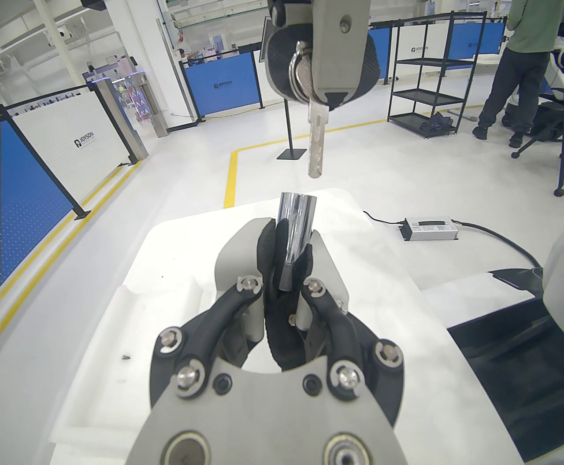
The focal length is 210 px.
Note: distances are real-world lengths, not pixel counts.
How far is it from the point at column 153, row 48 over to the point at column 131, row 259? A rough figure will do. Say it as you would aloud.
four hundred thirty-four centimetres
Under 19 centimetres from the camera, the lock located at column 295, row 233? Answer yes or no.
yes
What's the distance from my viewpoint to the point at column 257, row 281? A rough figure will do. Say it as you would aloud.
ten centimetres
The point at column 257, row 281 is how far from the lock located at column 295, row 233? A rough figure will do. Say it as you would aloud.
four centimetres
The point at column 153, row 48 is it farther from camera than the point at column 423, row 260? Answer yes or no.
yes
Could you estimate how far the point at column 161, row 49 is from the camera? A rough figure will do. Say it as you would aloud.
three hundred sixty-four centimetres
